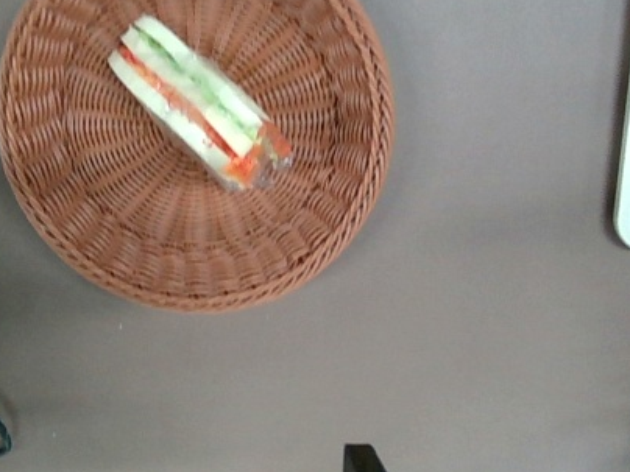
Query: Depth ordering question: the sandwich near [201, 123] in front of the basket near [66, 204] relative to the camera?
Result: Yes
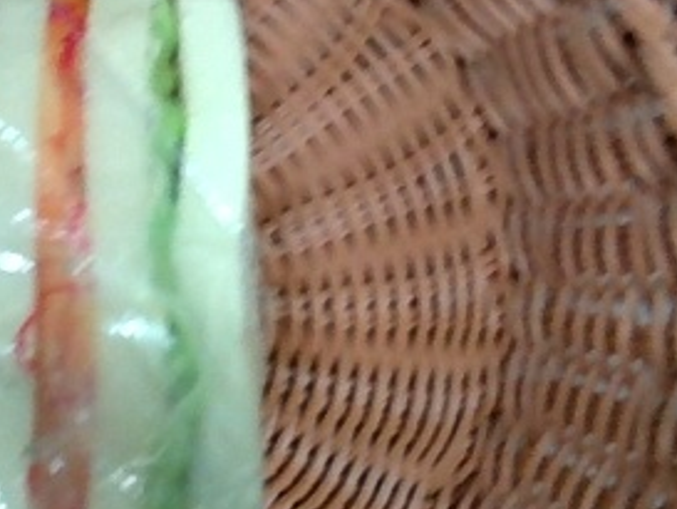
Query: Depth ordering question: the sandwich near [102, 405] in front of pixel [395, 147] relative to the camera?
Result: Yes
